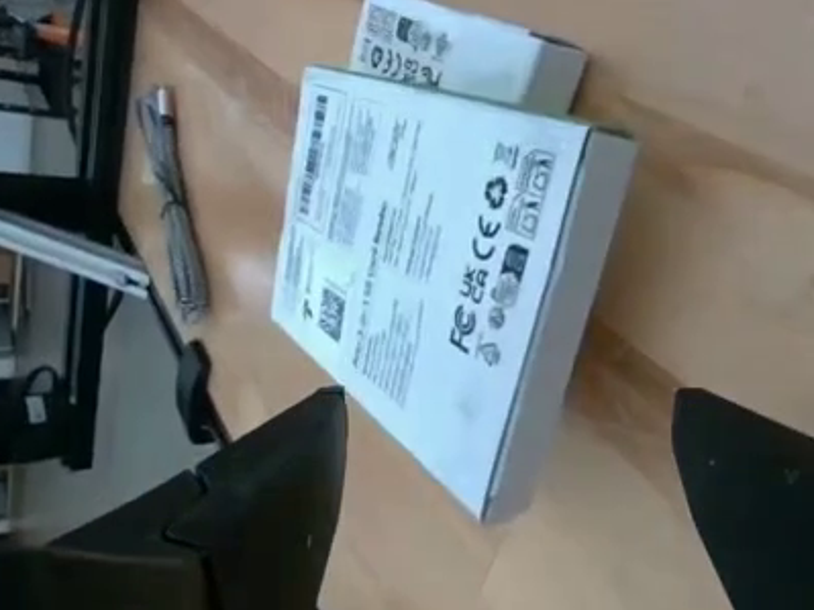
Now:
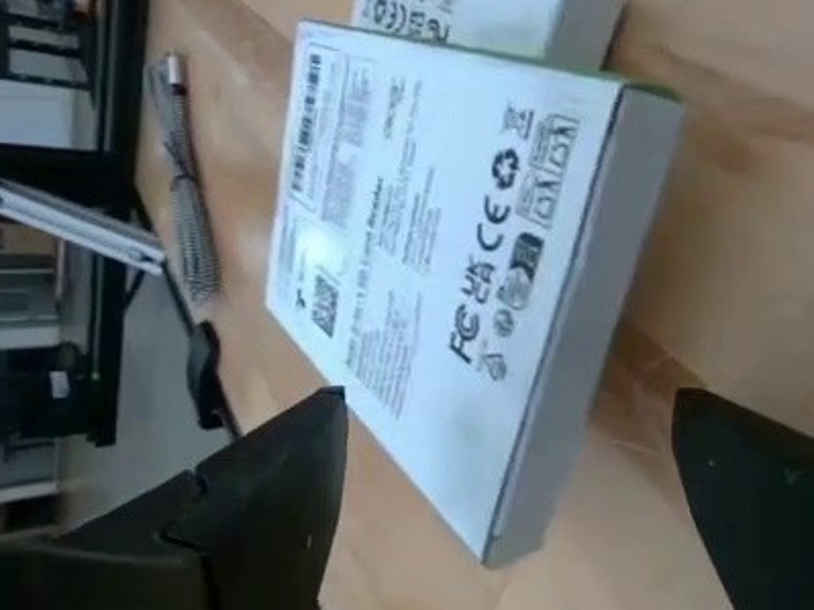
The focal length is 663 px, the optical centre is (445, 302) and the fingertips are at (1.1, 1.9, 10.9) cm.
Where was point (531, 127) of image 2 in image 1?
[517, 159]
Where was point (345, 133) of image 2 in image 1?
[351, 164]
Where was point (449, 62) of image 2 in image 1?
[446, 105]
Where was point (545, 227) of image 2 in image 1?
[530, 239]
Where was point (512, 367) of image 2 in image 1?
[504, 354]
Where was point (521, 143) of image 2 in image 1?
[509, 172]
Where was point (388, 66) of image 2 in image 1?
[392, 107]
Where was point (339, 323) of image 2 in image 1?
[346, 328]
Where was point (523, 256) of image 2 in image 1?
[512, 262]
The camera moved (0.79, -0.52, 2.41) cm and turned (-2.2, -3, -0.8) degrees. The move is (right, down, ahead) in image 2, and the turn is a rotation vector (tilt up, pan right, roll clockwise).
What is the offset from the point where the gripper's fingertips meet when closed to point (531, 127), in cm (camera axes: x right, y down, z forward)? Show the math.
In image 1: (517, 159)
Lens distortion: small
Corrected for the turn = (517, 159) rotated by (2.2, 3, 0.8) degrees = (555, 132)
Disparity in x = 555 - 531 = 24 px
Pixels from centre = 555 - 445 = 110 px
Depth = (focal length * move right - pixels from centre * move ahead) / disparity = (663 * 0.79 - 110 * 2.41) / 24 = (523.77 - 265.1) / 24 = 258.67 / 24 = 10.8 cm
Right of the camera = (x - centre x) * depth / focal length = (531 - 445) * 10.8 / 663 = 1.4 cm
Down from the camera = (y - centre y) * depth / focal length = (127 - 302) * 10.8 / 663 = -2.9 cm
Offset = (right, down, depth) - fingertips = (1.4, -2.9, 10.8) - (1.1, 1.9, 10.9) = (0.3, -4.8, -0.1) cm
Would closing now pinch that exact spot? no
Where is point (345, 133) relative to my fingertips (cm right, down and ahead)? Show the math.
In image 1: (351, 164)
Lens distortion: small
Corrected for the turn = (351, 164) rotated by (2.2, 3, 0.8) degrees = (388, 137)
Disparity in x = 388 - 345 = 43 px
Pixels from centre = 388 - 445 = -57 px
Depth = (focal length * move right - pixels from centre * move ahead) / disparity = (663 * 0.79 - (-57) * 2.41) / 43 = (523.77 - (-137.37)) / 43 = 661.14 / 43 = 15.4 cm
Right of the camera = (x - centre x) * depth / focal length = (345 - 445) * 15.4 / 663 = -2.3 cm
Down from the camera = (y - centre y) * depth / focal length = (133 - 302) * 15.4 / 663 = -3.9 cm
Offset = (right, down, depth) - fingertips = (-2.3, -3.9, 15.4) - (1.1, 1.9, 10.9) = (-3.4, -5.8, 4.5) cm
Would closing now pinch that exact spot? no
